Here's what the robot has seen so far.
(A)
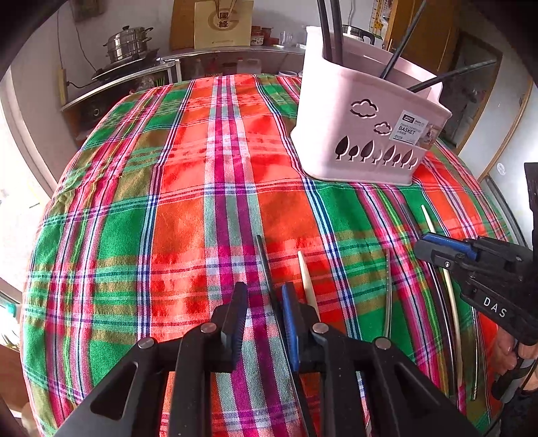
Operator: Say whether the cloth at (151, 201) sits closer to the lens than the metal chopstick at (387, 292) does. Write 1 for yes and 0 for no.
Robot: 0
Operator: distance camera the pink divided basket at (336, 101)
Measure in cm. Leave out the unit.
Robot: 12.6
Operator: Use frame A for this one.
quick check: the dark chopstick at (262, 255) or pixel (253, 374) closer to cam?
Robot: pixel (253, 374)
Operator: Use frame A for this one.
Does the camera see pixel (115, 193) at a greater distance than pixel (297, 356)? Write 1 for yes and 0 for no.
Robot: 1
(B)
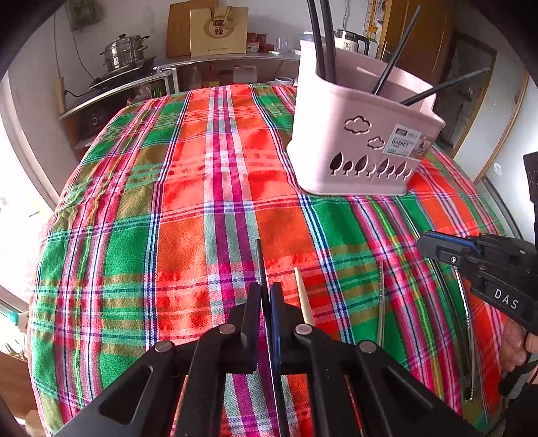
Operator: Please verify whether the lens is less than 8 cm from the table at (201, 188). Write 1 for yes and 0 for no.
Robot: 0
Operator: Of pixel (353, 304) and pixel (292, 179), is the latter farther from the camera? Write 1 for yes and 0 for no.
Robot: 1
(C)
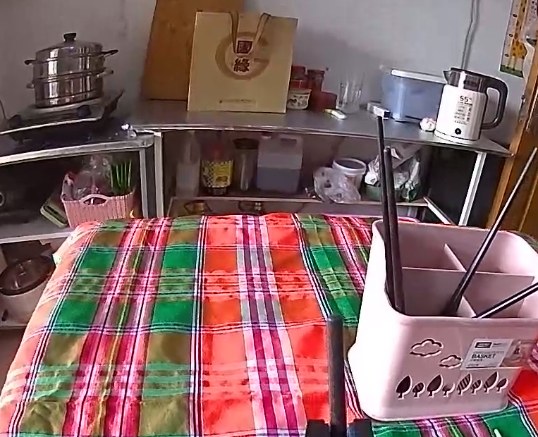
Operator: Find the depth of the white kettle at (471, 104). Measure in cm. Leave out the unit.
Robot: 121.7
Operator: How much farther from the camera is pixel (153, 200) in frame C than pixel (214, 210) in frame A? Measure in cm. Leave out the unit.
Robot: 109.8
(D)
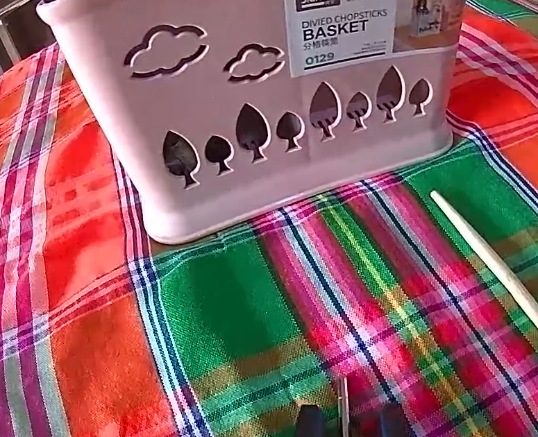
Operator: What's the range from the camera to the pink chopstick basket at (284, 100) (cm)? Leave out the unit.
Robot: 15.1
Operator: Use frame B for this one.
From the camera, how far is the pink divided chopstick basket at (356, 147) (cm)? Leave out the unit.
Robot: 15.9
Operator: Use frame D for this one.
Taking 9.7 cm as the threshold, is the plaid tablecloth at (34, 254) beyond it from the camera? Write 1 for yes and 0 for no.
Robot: 1
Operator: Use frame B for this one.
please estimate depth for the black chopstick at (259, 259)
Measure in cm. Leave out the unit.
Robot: 14.3
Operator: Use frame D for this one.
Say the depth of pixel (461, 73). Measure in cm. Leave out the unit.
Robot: 22.6
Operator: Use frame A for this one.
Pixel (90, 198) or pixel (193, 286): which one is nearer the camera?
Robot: pixel (193, 286)
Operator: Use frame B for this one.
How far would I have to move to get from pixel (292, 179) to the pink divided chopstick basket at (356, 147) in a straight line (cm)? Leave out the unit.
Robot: 7.3
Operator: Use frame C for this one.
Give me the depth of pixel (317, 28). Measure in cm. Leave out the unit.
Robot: 152.2
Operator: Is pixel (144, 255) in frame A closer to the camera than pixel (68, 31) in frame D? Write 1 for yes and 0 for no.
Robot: 0
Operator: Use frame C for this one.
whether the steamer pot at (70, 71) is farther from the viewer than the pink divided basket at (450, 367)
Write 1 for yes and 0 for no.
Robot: 1
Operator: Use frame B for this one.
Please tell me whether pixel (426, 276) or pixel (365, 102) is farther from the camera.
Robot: pixel (426, 276)
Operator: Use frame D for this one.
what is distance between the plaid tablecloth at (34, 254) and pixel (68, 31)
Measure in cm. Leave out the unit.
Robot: 11.9
